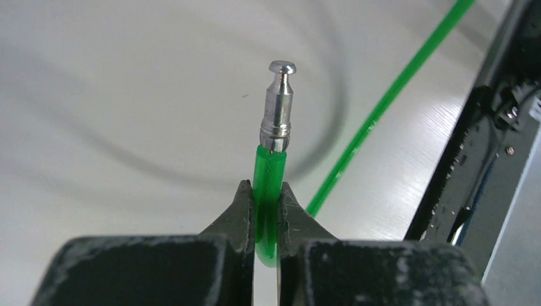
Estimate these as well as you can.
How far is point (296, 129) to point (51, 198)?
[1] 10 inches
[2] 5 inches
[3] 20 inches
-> 1
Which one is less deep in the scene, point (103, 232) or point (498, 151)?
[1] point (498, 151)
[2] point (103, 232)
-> 2
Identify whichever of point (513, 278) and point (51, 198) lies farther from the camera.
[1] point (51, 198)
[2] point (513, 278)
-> 2
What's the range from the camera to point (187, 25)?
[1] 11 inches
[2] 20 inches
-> 1
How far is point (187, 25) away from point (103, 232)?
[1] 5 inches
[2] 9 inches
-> 2
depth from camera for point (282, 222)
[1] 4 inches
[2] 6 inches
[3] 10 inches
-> 1
